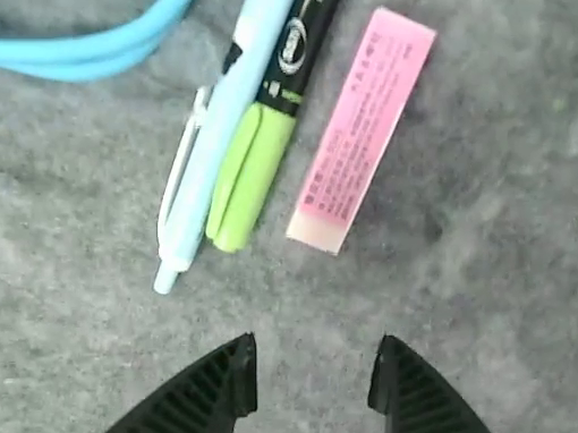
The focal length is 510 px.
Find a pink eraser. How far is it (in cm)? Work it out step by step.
Position in the image: (360, 126)
Edge pixels: (330, 120), (388, 144)
Span in the image = √((388 − 330)² + (144 − 120)²) = 63 px
True span ≈ 1.6 cm
Distance = focal length × true span ÷ span in the image = 510 × 1.6 ÷ 63 = 13.0 cm
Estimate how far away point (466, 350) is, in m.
0.166
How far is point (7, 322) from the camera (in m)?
0.164
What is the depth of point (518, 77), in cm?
13.7
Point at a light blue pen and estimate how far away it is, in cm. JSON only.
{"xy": [205, 170], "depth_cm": 14.4}
